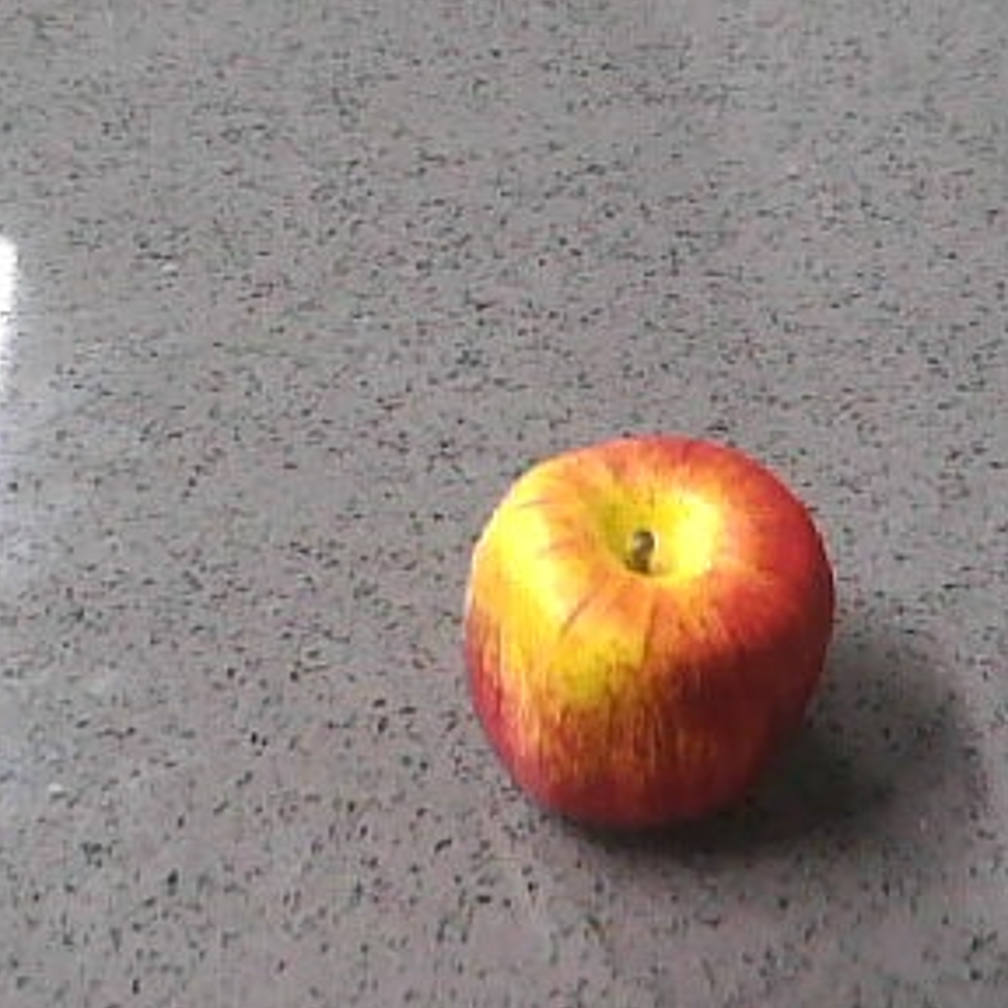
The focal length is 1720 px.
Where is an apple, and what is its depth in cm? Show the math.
Pixel: (649, 582)
Endpoints: (651, 439), (651, 824)
Size in the image = 824 − 439 = 385 px
Real size ≈ 7.4 cm
Depth = focal length × real size ÷ size in the image = 1720 × 7.4 ÷ 385 = 33.1 cm
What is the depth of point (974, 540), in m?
0.40
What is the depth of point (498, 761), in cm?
36.3
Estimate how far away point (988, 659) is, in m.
0.38
